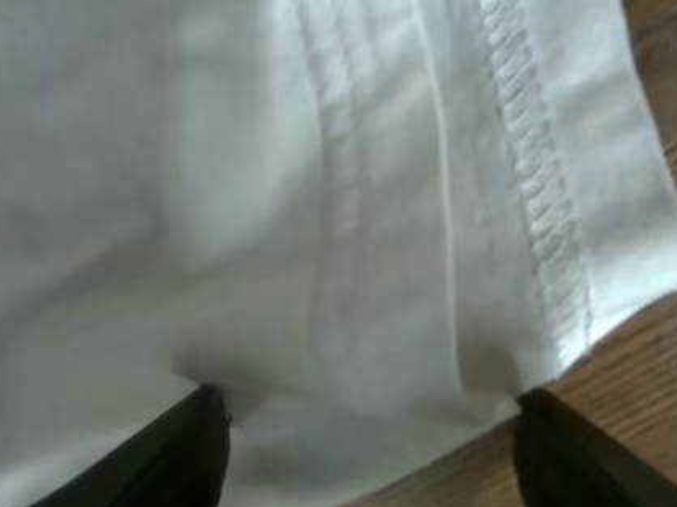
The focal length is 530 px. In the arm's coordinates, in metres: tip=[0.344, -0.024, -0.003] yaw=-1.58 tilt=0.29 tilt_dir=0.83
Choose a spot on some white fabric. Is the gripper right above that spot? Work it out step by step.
White fabric: pixel (263, 166)
Spot straight below the gripper: (369, 415)
Error right in the picture ≈ -0.017 m
Error up in the picture ≈ 0.045 m
Picture right, in the arm's axes = (cos(yaw), sin(yaw)) = (cos(-1.58), sin(-1.58)) = (-0.009, -1.000)
Picture up, in the arm's axes = (-sin(yaw), cos(yaw)) = (1.000, -0.009)
Move = error right × picture right + error up × picture up = -0.017 × (-0.009, -1.000) + 0.045 × (1.000, -0.009) = (0.045, 0.017) m
New position = tip + move = (0.344, -0.024) + (0.045, 0.017) = (0.389, -0.007) m
Distance to move = √(0.045² + 0.017²) = 0.048 m
Lined up (within 0.02 m)? 0.048 ≥ 0.02, so no
